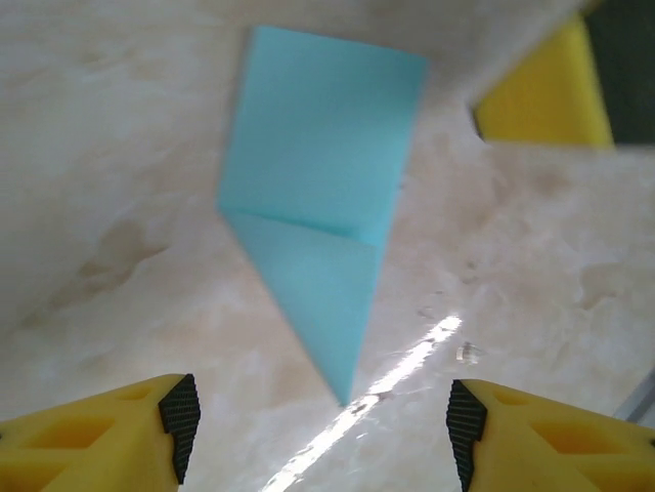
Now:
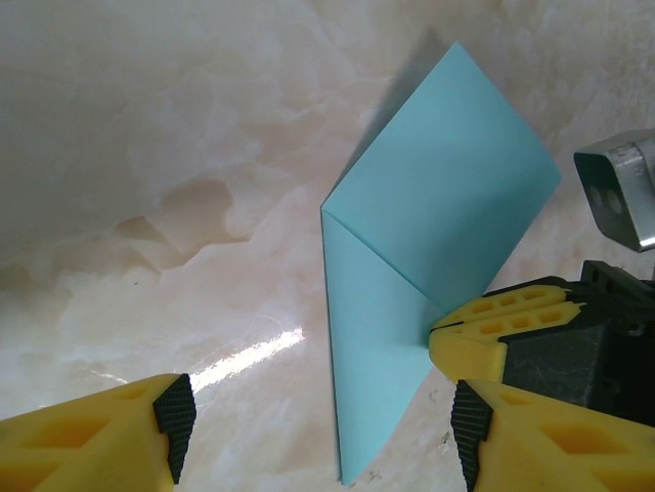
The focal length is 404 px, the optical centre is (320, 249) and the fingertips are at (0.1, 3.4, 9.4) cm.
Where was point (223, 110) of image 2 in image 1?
[113, 176]
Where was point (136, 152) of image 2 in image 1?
[70, 226]
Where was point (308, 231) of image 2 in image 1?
[213, 224]
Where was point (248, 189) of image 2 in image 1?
[152, 215]
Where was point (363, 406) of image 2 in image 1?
[327, 337]
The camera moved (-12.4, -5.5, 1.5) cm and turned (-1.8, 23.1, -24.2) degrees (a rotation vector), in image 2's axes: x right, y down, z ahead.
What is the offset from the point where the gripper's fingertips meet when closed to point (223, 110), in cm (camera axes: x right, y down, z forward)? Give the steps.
In image 1: (113, 176)
Lens distortion: small
Without the rotation = (113, 176) rotated by (1.8, -23.1, 24.2) degrees = (-82, -15)
Shift in x = -82 − 223 = -305 px
Pixels from centre = -82 − 320 = -402 px
Depth = (focal length × move right − pixels from centre × move ahead) / shift = (404 × (-12.4) − (-402) × 1.5) / (-305) = (-5009.6 − (-603)) / (-305) = -4406.6 / (-305) = 14.4 cm
Right of the camera = (x − centre x) × depth / focal length = (223 − 320) × 14.4 / 404 = -3.5 cm
Down from the camera = (y − centre y) × depth / focal length = (110 − 249) × 14.4 / 404 = -5.0 cm
From the fingertips = (right, down, depth) − fingertips = (-3.5, -5.0, 14.4) − (0.1, 3.4, 9.4) = (-3.6, -8.4, 5.0) cm
Between the fingers? no
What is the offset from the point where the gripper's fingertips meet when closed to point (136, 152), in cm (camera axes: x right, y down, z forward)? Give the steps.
In image 1: (70, 226)
Lens distortion: small
Without the rotation = (70, 226) rotated by (1.8, -23.1, 24.2) degrees = (-192, 8)
Shift in x = -192 − 136 = -328 px
Pixels from centre = -192 − 320 = -512 px
Depth = (focal length × move right − pixels from centre × move ahead) / shift = (404 × (-12.4) − (-512) × 1.5) / (-328) = (-5009.6 − (-768)) / (-328) = -4241.6 / (-328) = 12.9 cm
Right of the camera = (x − centre x) × depth / focal length = (136 − 320) × 12.9 / 404 = -5.9 cm
Down from the camera = (y − centre y) × depth / focal length = (152 − 249) × 12.9 / 404 = -3.1 cm
From the fingertips = (right, down, depth) − fingertips = (-5.9, -3.1, 12.9) − (0.1, 3.4, 9.4) = (-6.0, -6.5, 3.5) cm
Between the fingers? no
